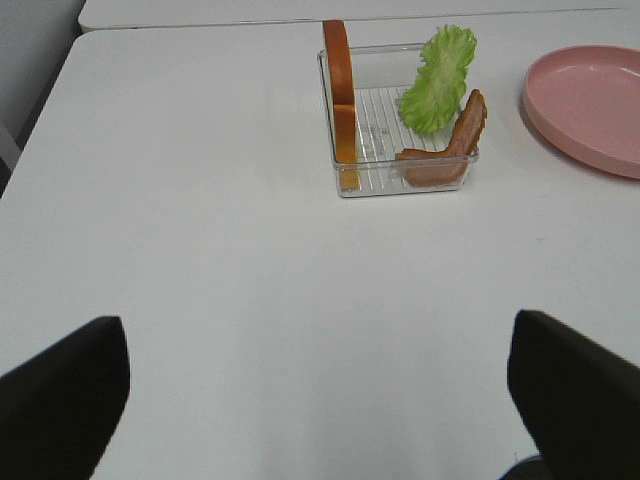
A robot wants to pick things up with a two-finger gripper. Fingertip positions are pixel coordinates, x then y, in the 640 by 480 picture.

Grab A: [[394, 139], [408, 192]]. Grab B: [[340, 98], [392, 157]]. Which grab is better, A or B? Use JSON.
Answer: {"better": "A", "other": "finger_hits_object"}

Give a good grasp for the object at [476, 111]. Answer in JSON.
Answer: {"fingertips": [[392, 139], [397, 195]]}

